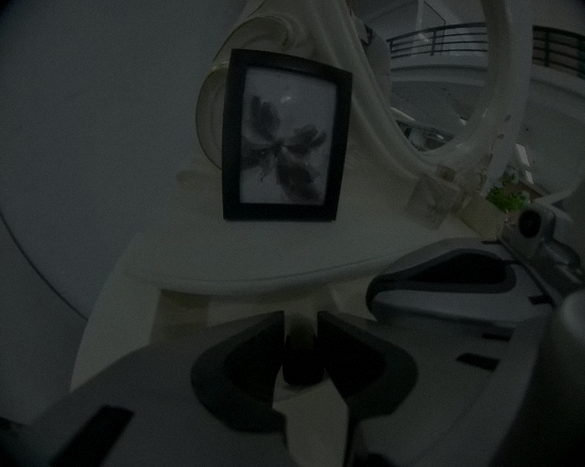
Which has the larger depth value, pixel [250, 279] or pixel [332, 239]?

pixel [332, 239]

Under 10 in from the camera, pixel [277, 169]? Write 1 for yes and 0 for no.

1

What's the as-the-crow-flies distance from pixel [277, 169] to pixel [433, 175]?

8.8 in

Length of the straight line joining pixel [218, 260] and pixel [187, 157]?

5.5 in

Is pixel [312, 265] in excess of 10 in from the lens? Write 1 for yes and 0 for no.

0

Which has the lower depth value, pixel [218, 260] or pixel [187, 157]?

pixel [218, 260]

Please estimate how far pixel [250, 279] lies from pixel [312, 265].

1.9 in

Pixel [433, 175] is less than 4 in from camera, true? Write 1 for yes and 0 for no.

0

